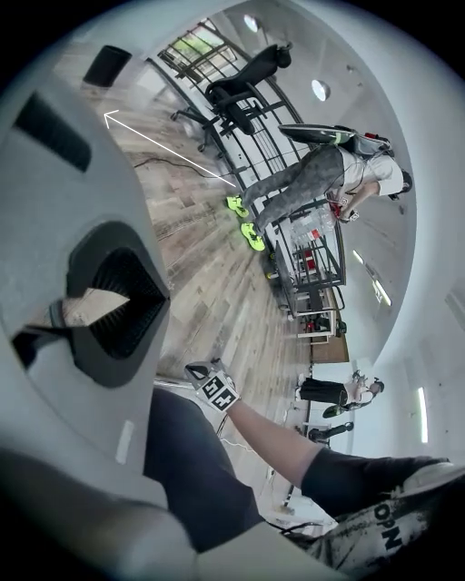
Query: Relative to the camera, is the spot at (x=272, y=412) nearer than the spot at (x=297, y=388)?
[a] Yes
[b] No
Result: [a]
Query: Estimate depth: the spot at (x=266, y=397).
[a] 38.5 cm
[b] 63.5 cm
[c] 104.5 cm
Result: [c]
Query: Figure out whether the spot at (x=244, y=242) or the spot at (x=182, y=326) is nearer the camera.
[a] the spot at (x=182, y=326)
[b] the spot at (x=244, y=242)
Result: [a]
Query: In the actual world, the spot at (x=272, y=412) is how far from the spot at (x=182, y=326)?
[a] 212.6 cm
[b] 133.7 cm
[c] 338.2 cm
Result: [b]
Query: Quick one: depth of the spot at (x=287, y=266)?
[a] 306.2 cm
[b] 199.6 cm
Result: [b]
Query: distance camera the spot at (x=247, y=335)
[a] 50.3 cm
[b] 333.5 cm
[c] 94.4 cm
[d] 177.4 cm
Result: [c]
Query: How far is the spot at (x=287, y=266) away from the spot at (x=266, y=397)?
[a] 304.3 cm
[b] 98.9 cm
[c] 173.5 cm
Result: [c]
